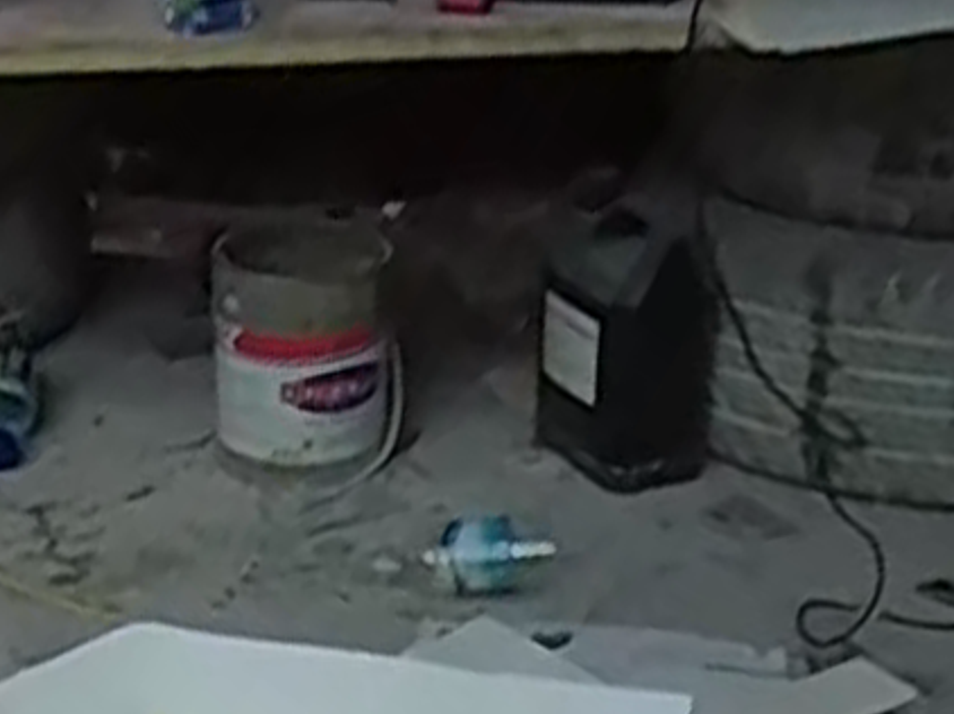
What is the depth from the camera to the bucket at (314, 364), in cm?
155.8
